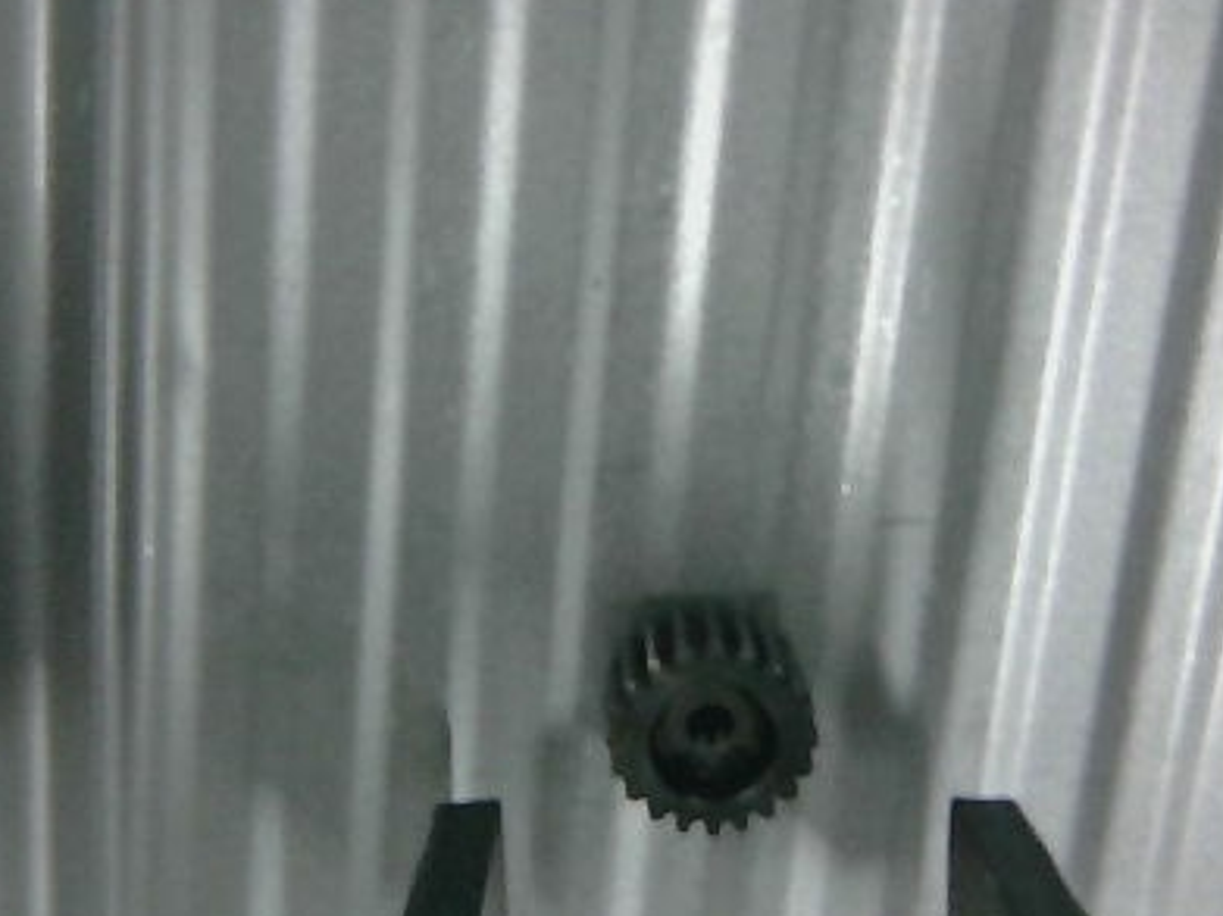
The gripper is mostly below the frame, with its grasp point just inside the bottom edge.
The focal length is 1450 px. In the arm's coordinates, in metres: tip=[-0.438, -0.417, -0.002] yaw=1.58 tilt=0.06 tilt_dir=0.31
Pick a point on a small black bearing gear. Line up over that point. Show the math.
Small black bearing gear: at (711, 701)
Spot straight below the gripper: (722, 876)
Offset right in the image ≈ -0.002 m
Offset up in the image ≈ 0.025 m
Image right, in the arm's axes = (cos(yaw), sin(yaw)) = (cos(1.58), sin(1.58)) = (-0.009, 1.000)
Image up, in the arm's axes = (-sin(yaw), cos(yaw)) = (-1.000, -0.009)
Move = offset right × image right + offset up × image up = -0.002 × (-0.009, 1.000) + 0.025 × (-1.000, -0.009) = (-0.025, -0.002) m
Target = tip + move = (-0.438, -0.417) + (-0.025, -0.002) = (-0.463, -0.419) m
Distance to move = √((-0.025)² + (-0.002)²) = 0.025 m
Lined up before moving (within 0.02 m)? 0.025 ≥ 0.02, so no
